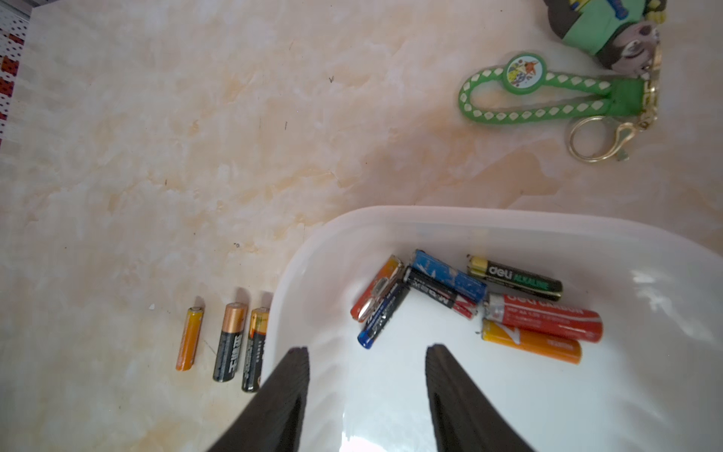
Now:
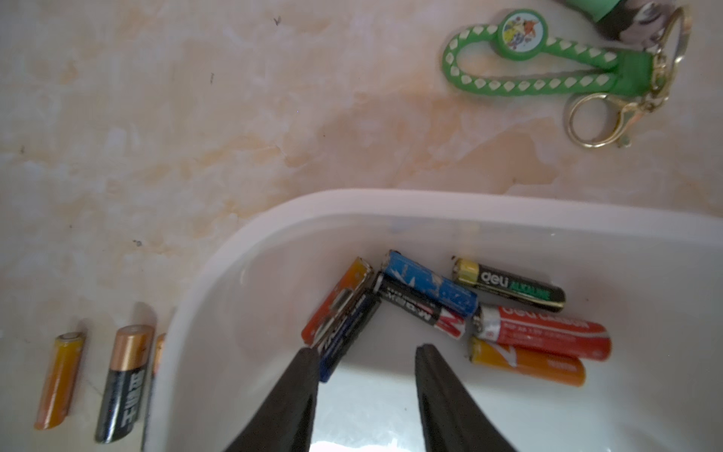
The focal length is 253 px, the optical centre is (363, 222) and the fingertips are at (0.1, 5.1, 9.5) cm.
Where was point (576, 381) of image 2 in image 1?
[573, 359]
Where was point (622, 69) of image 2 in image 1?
[615, 95]
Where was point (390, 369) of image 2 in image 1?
[416, 342]
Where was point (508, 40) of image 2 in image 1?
[512, 79]
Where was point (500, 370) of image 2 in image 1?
[506, 346]
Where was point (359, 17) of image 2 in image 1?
[392, 70]
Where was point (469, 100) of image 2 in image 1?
[482, 129]
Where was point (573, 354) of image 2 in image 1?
[569, 335]
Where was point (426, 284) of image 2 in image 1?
[444, 275]
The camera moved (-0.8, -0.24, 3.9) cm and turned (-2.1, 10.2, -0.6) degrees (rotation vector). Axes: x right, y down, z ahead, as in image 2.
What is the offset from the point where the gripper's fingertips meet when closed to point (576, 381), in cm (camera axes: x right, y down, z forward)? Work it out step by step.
In image 1: (573, 359)
Lens distortion: small
Corrected for the turn = (573, 359) rotated by (2.1, -10.2, 0.6) degrees = (502, 334)
Disparity in x = 502 - 576 = -74 px
Pixels from centre = 502 - 363 = 139 px
Depth = (focal length * move right - pixels from centre * move ahead) / disparity = (253 * (-0.8) - 139 * 3.9) / (-74) = (-202.4 - 542.1) / (-74) = -744.5 / (-74) = 10.1 cm
Right of the camera: about 8.5 cm
Down from the camera: about 5.9 cm
From the fingertips = (right, down, depth) - fingertips = (8.5, 5.9, 10.1) - (0.1, 5.1, 9.5) = (8.4, 0.8, 0.6) cm
Between the fingers? no
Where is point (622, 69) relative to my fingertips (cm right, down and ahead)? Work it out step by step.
In image 1: (615, 95)
Lens distortion: small
Corrected for the turn = (615, 95) rotated by (2.1, -10.2, 0.6) degrees = (542, 104)
Disparity in x = 542 - 622 = -80 px
Pixels from centre = 542 - 363 = 179 px
Depth = (focal length * move right - pixels from centre * move ahead) / disparity = (253 * (-0.8) - 179 * 3.9) / (-80) = (-202.4 - 698.1) / (-80) = -900.5 / (-80) = 11.3 cm
Right of the camera: about 11.6 cm
Down from the camera: about -6.5 cm
From the fingertips = (right, down, depth) - fingertips = (11.6, -6.5, 11.3) - (0.1, 5.1, 9.5) = (11.5, -11.6, 1.8) cm
Between the fingers? no
